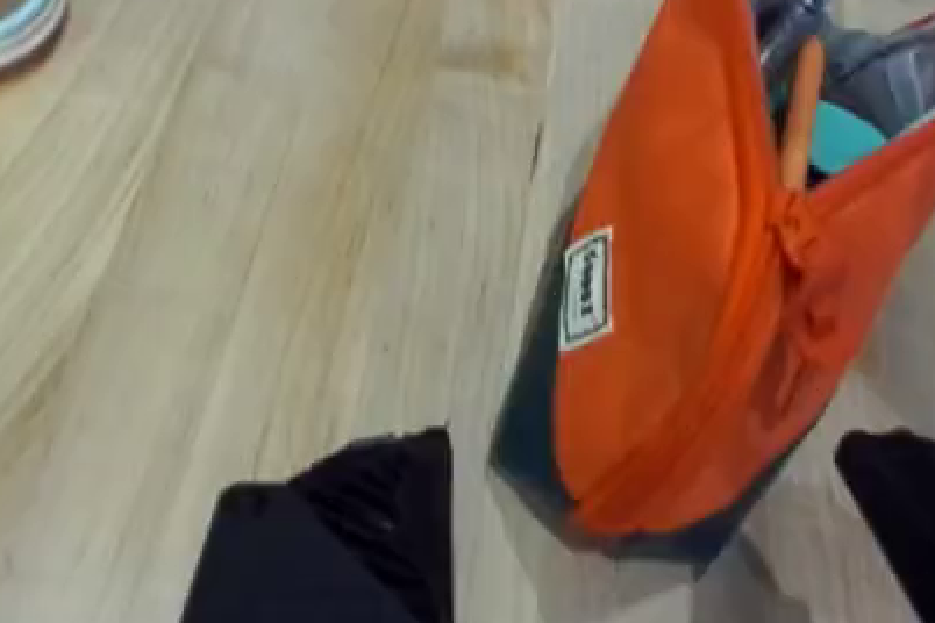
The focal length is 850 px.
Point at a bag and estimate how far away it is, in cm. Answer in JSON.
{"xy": [719, 275], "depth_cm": 20.8}
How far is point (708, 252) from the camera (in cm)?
21.4
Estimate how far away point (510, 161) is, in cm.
32.8
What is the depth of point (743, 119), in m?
0.218
